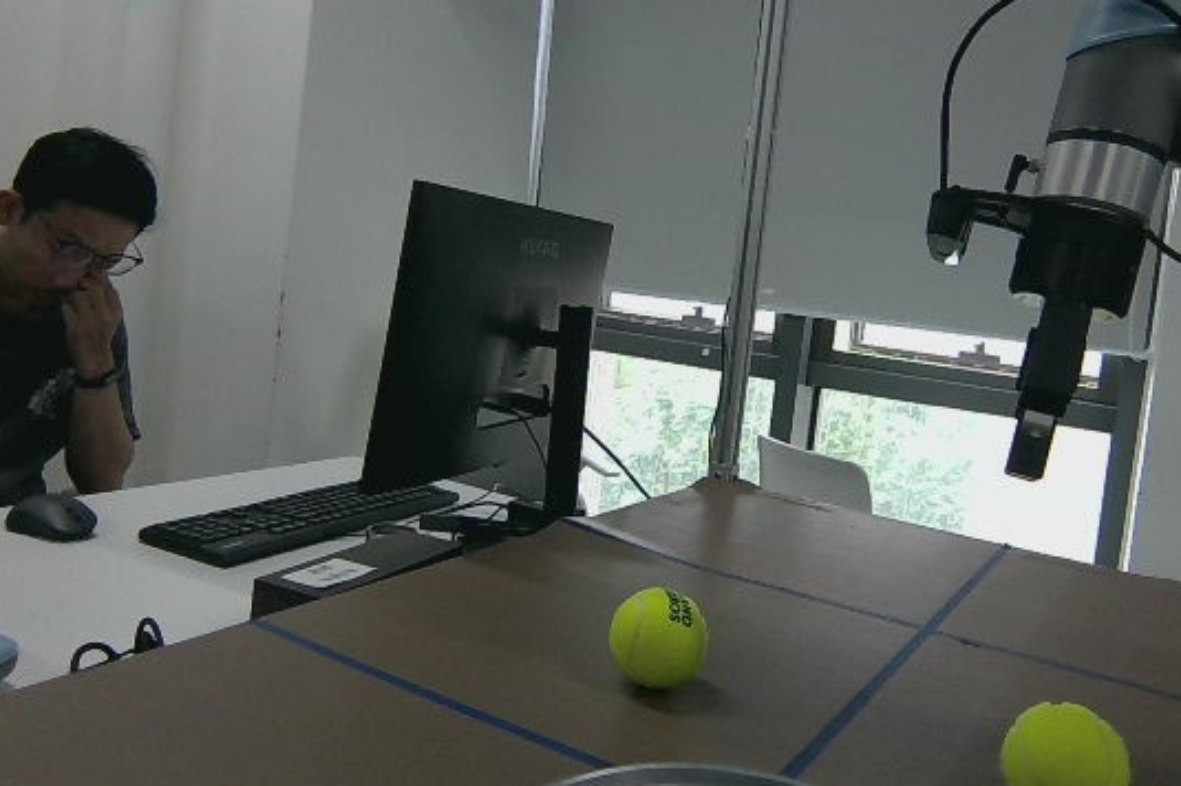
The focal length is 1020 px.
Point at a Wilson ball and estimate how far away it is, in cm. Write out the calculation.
Position in the image: (656, 623)
Edge pixels: (658, 588), (658, 687)
Size in pixels = 687 - 588 = 99 px
Real size ≈ 6.5 cm
Distance = focal length × real size / size in pixels = 1020 × 6.5 / 99 = 67.0 cm
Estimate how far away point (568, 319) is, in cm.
123.2
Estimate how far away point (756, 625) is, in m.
0.864
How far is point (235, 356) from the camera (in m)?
2.341
